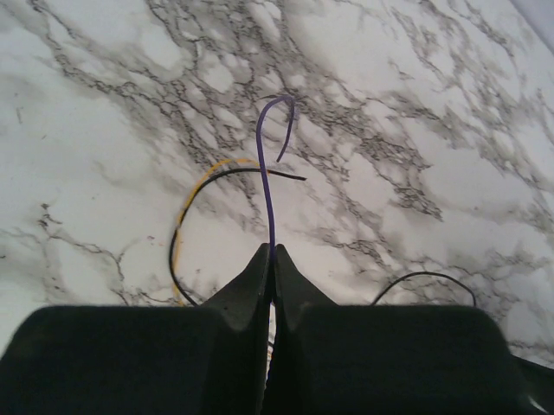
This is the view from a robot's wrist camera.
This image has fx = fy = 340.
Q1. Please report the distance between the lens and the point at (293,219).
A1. 27.0 cm

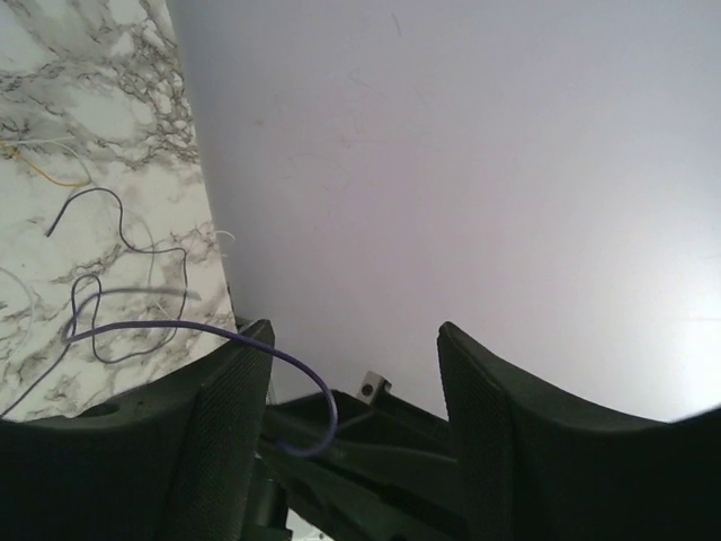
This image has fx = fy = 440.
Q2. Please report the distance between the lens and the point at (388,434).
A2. 21.0 cm

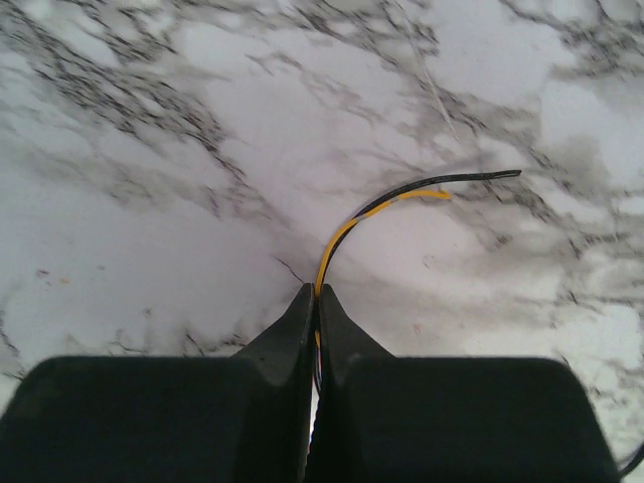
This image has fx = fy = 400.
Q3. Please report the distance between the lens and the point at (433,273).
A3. 15.8 cm

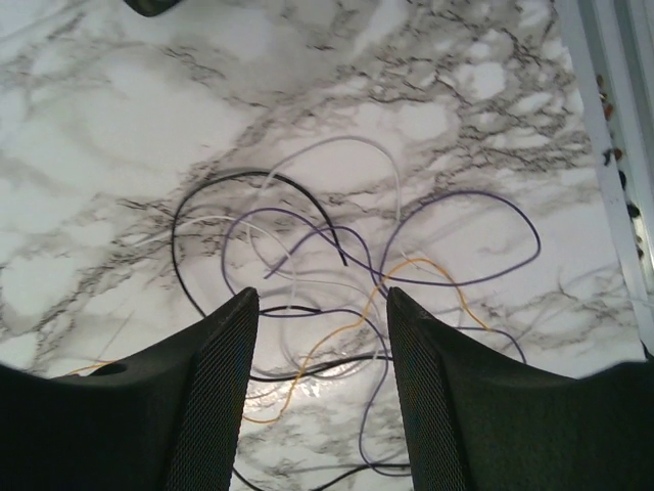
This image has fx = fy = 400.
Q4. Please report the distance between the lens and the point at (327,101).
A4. 25.1 cm

